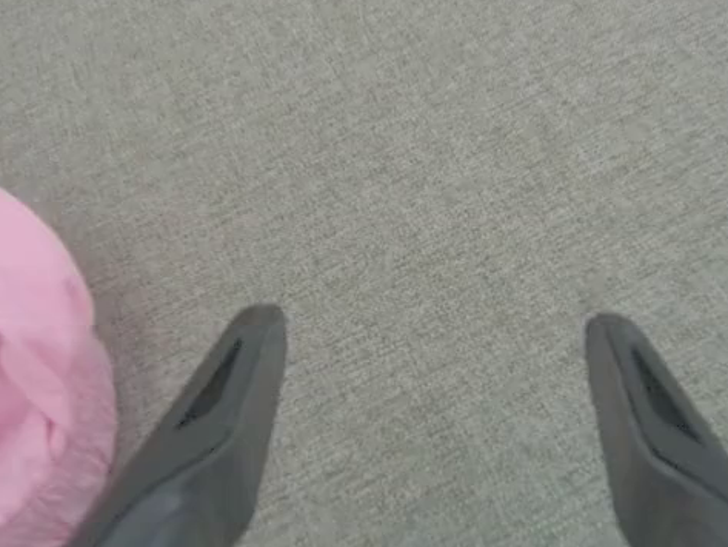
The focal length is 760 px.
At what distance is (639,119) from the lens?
0.164 metres

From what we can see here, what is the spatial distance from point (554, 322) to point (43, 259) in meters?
0.100

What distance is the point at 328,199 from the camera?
0.174m

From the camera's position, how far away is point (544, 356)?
0.473 feet

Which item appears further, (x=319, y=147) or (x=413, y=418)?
(x=319, y=147)

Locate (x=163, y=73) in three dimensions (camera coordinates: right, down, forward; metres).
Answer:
(-0.054, -0.054, 0.209)

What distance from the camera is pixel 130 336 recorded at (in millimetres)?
170

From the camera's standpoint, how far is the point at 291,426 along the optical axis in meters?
0.150

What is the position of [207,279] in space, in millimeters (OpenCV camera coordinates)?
(-34, 1, 172)

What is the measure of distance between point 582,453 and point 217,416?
0.074m

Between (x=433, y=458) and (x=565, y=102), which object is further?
(x=565, y=102)

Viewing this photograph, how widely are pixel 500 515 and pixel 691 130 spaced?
91 mm

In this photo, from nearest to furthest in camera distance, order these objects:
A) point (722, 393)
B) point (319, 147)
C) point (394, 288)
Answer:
point (722, 393) → point (394, 288) → point (319, 147)

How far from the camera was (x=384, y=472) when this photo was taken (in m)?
0.142

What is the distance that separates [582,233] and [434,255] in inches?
1.21

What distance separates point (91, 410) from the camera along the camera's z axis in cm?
14.5

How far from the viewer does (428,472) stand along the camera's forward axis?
140mm

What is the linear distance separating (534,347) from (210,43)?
126mm

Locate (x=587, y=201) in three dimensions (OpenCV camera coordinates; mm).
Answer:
(47, -15, 158)

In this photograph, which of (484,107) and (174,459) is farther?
(484,107)

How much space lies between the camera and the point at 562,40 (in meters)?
0.180

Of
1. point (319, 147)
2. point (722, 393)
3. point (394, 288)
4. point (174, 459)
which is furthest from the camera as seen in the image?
point (319, 147)

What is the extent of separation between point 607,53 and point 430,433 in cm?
9.9
